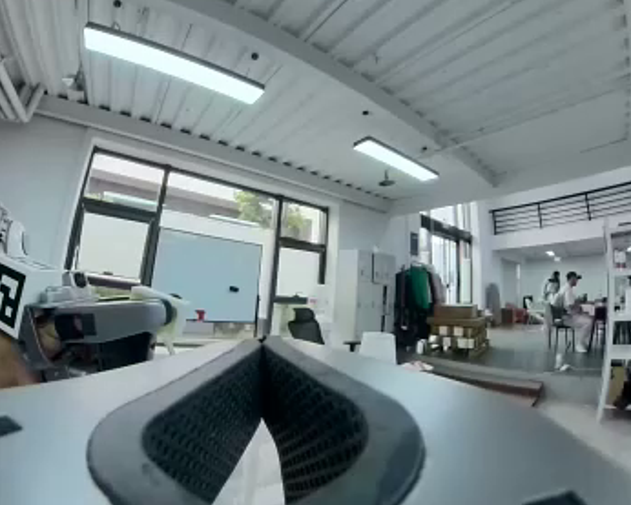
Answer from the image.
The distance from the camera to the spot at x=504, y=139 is 2.72 m.
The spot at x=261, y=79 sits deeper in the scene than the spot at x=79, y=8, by 1.06 m.
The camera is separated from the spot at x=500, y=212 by 6.66 m.
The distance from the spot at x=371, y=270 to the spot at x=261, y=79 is 3.05 m.
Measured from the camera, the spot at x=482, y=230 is 6.68 m away.
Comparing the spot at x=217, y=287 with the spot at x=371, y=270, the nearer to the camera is the spot at x=217, y=287.
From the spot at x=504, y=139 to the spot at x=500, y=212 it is 4.75 m.
